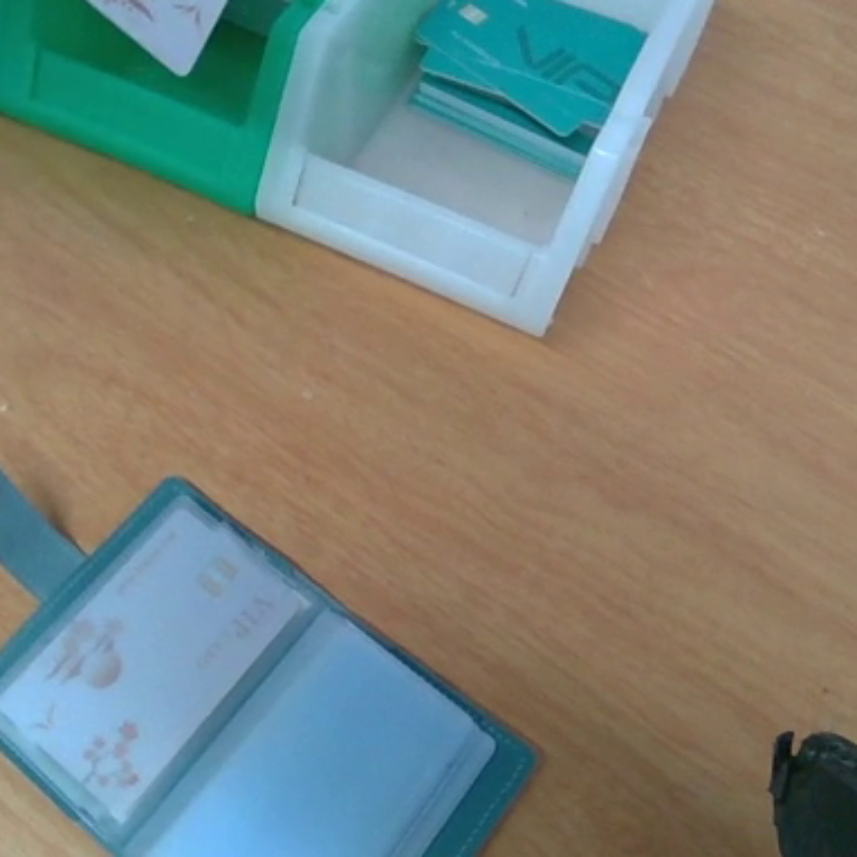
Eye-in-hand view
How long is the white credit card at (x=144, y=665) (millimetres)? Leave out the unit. 89
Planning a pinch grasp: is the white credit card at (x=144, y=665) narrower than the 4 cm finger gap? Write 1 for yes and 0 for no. 0
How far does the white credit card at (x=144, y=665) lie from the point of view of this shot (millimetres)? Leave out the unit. 281
